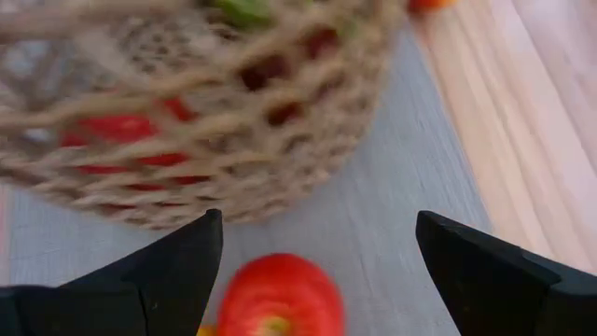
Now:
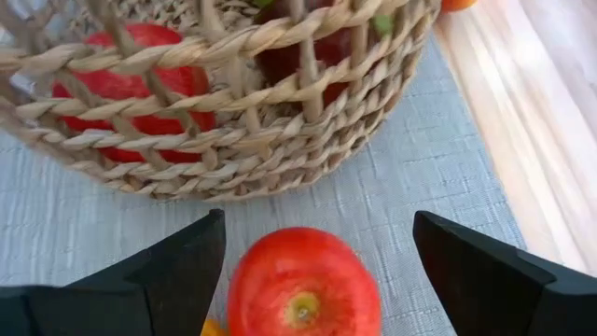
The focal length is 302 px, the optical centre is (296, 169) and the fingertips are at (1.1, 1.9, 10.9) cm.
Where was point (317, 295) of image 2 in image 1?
[287, 319]
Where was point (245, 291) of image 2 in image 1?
[230, 311]
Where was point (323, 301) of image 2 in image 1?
[292, 325]
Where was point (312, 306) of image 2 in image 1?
[283, 329]
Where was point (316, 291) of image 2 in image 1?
[286, 316]
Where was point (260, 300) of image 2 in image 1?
[242, 319]
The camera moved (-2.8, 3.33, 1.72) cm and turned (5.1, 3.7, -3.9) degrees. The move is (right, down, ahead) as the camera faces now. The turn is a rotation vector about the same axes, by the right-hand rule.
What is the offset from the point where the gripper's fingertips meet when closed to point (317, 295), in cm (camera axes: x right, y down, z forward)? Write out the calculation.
Same point in image 1: (287, 319)
Lens distortion: small
Corrected for the turn = (287, 319) rotated by (-5.1, -3.7, 3.9) degrees = (255, 353)
Parallax in x = 255 − 317 = -62 px
Pixels from centre = 255 − 296 = -41 px
Depth = (focal length × move right − pixels from centre × move ahead) / parallax = (302 × (-2.8) − (-41) × 1.72) / (-62) = (-845.6 − (-70.52)) / (-62) = -775.08 / (-62) = 12.5 cm
Right of the camera = (x − centre x) × depth / focal length = (317 − 296) × 12.5 / 302 = 0.9 cm
Down from the camera = (y − centre y) × depth / focal length = (295 − 169) × 12.5 / 302 = 5.2 cm
Offset = (right, down, depth) − fingertips = (0.9, 5.2, 12.5) − (1.1, 1.9, 10.9) = (-0.2, 3.3, 1.6) cm
Between the fingers? no
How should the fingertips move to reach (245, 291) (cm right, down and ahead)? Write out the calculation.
Same point in image 1: (230, 311)
Lens distortion: small
Corrected for the turn = (230, 311) rotated by (-5.1, -3.7, 3.9) degrees = (194, 342)
Parallax in x = 194 − 245 = -51 px
Pixels from centre = 194 − 296 = -102 px
Depth = (focal length × move right − pixels from centre × move ahead) / parallax = (302 × (-2.8) − (-102) × 1.72) / (-51) = (-845.6 − (-175.44)) / (-51) = -670.16 / (-51) = 13.1 cm
Right of the camera = (x − centre x) × depth / focal length = (245 − 296) × 13.1 / 302 = -2.2 cm
Down from the camera = (y − centre y) × depth / focal length = (291 − 169) × 13.1 / 302 = 5.3 cm
Offset = (right, down, depth) − fingertips = (-2.2, 5.3, 13.1) − (1.1, 1.9, 10.9) = (-3.3, 3.4, 2.2) cm
Between the fingers? no
